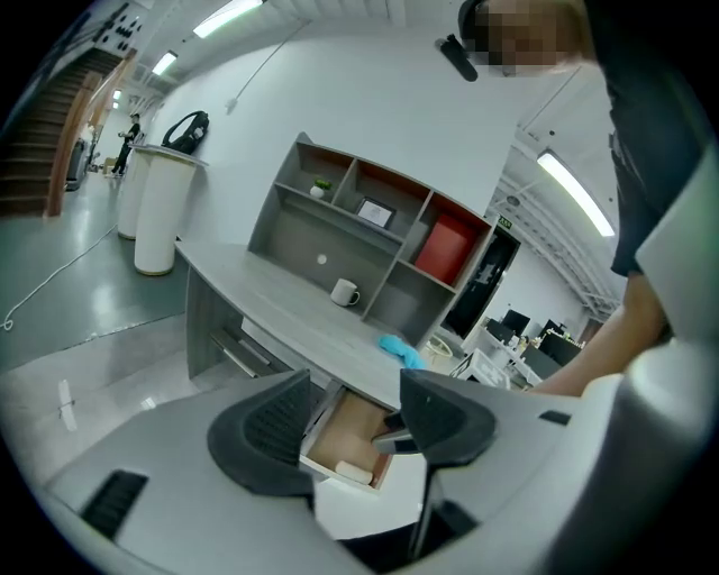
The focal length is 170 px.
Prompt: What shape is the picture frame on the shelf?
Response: The picture frame is rectangular.

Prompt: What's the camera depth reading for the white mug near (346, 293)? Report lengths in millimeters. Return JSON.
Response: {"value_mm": 687}

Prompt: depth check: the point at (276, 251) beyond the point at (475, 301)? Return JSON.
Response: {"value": false}

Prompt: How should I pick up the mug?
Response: Grip it by the handle, keeping it upright.

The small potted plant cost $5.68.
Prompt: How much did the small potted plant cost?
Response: The small potted plant cost $5.68.

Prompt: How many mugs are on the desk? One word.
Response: One

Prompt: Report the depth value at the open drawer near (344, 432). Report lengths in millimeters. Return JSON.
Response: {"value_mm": 354}

